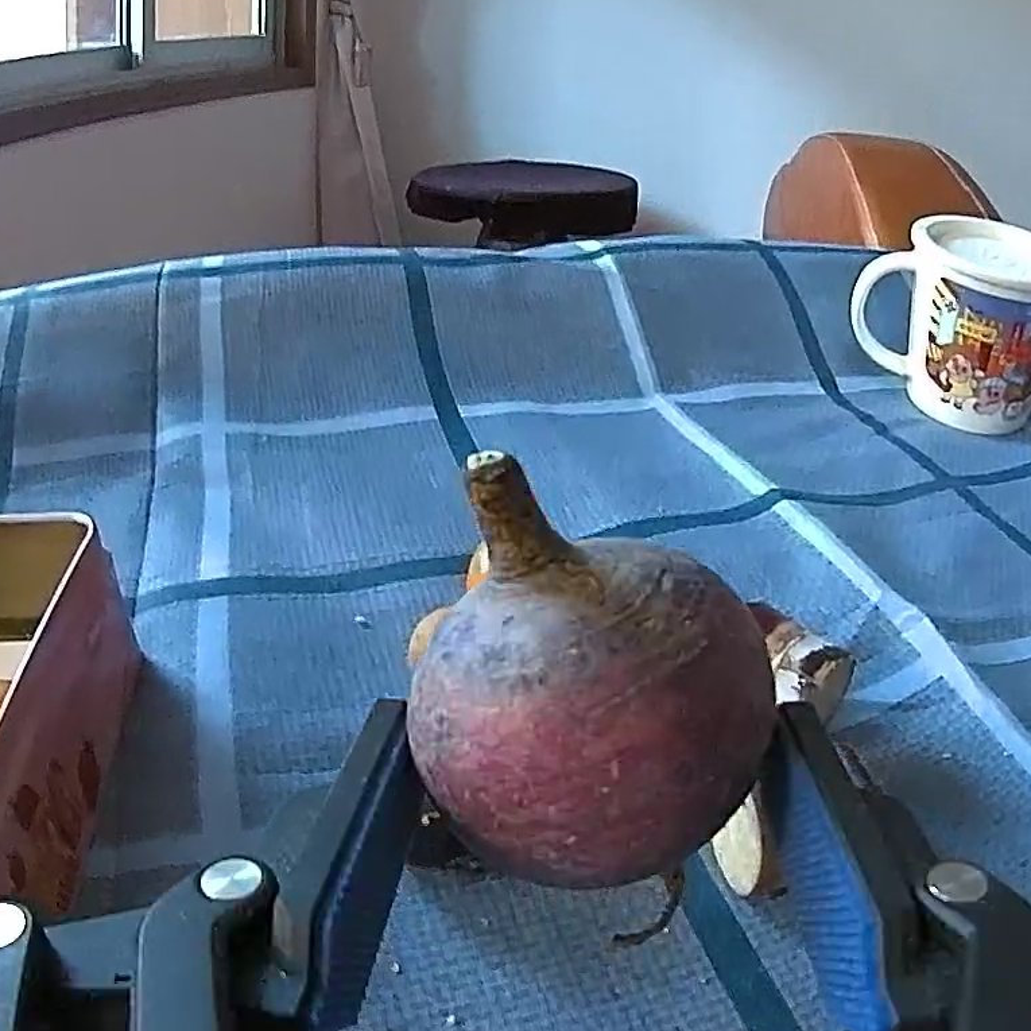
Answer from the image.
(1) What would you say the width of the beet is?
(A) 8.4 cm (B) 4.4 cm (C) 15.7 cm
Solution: (B) 4.4 cm
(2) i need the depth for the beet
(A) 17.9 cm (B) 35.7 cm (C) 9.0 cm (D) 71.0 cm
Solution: (C) 9.0 cm
